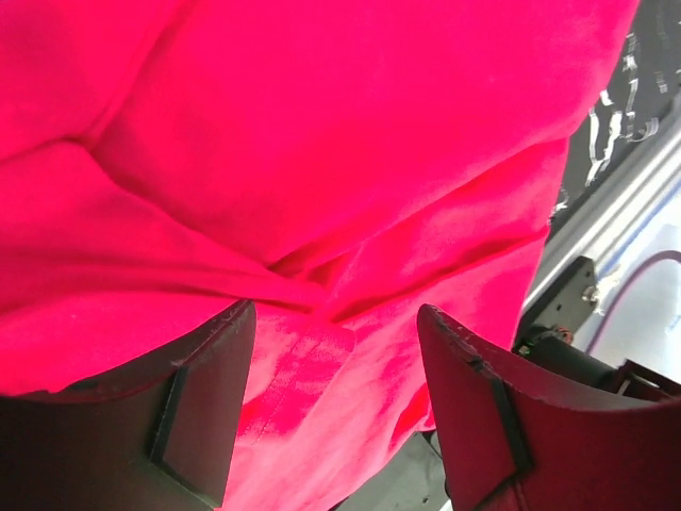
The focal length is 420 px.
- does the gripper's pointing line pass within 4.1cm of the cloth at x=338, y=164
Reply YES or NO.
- YES.
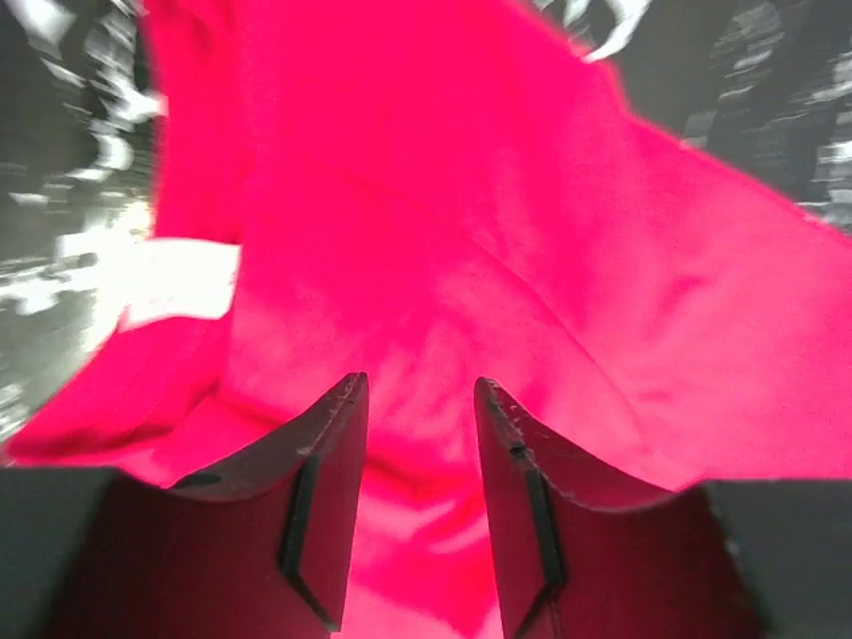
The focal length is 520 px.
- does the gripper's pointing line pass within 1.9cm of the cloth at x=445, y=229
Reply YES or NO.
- YES.
